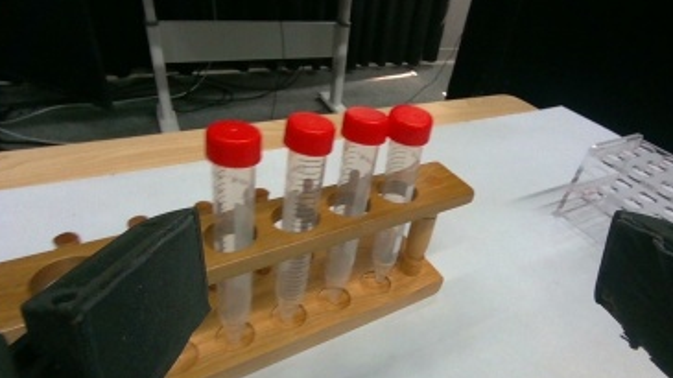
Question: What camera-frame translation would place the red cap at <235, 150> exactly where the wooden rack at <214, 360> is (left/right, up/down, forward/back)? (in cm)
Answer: 3 left, 10 down, 6 forward

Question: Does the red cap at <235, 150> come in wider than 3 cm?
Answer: No.

